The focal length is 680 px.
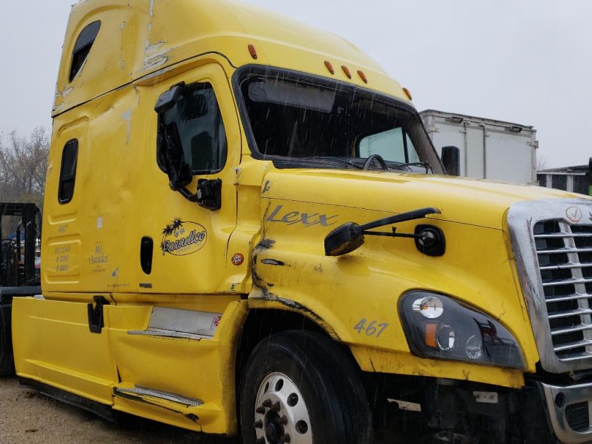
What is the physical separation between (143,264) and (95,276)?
896mm

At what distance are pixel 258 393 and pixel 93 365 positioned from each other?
229 cm

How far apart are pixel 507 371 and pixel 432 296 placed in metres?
0.48

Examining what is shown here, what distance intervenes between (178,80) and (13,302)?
3790 millimetres

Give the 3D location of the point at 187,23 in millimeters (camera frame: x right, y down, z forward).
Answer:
(-809, -1482, 5064)

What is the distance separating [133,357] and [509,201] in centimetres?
313

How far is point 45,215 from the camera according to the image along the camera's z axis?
22.3 feet

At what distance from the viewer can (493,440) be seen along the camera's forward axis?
3.29 meters

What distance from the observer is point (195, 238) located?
15.1 feet

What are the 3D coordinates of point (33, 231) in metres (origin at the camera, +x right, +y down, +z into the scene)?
(-4.01, 0.14, 10.29)

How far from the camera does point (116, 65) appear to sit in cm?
586

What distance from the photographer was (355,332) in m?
3.48

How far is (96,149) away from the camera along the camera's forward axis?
595 cm

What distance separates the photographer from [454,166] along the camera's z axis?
591 cm

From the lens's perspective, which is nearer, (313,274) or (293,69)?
(313,274)

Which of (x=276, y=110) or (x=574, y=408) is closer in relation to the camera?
(x=574, y=408)

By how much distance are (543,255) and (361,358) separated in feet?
3.45

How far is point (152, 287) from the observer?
500cm

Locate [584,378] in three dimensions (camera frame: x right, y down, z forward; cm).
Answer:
(142, 78, 335)

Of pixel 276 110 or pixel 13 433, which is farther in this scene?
pixel 13 433

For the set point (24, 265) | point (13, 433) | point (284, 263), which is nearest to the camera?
point (284, 263)

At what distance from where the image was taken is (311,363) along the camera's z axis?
3717 millimetres

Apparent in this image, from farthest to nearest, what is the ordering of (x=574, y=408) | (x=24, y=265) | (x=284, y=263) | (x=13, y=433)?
(x=24, y=265), (x=13, y=433), (x=284, y=263), (x=574, y=408)
